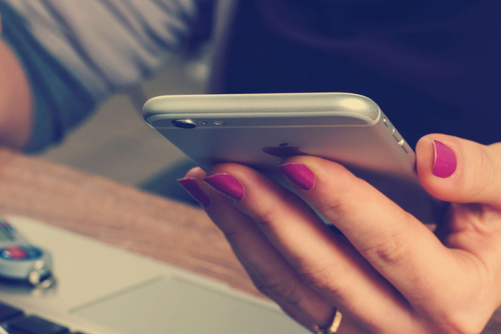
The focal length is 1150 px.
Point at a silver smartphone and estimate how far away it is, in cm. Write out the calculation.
Position in the image: (294, 135)
Edges: (145, 105), (444, 204)
Apparent span = sqrt((444 - 145)^2 + (204 - 105)^2) = 315 px
Physical span: about 8.3 cm
Distance from the camera = focal length * physical span / apparent span = 1150 * 8.3 / 315 = 30.3 cm
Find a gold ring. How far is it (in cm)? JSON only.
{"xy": [328, 330], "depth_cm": 37.1}
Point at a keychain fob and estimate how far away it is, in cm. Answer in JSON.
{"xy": [8, 252], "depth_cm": 42.2}
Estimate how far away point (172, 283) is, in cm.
44.1
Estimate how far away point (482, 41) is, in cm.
52.9
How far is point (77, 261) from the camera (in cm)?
44.9
